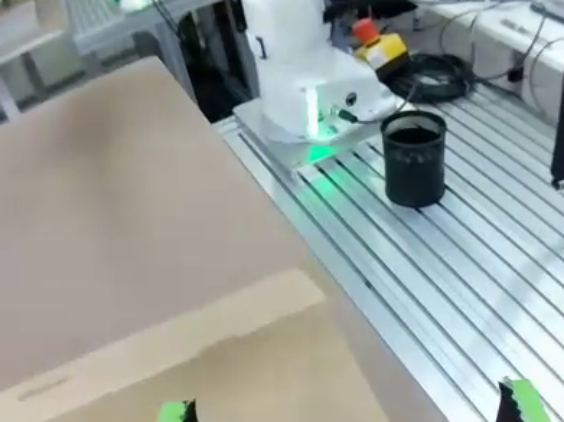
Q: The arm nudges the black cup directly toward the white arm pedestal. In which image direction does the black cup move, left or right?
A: Left
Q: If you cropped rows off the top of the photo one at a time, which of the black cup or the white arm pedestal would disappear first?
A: The white arm pedestal
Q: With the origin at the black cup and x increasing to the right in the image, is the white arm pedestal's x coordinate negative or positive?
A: Negative
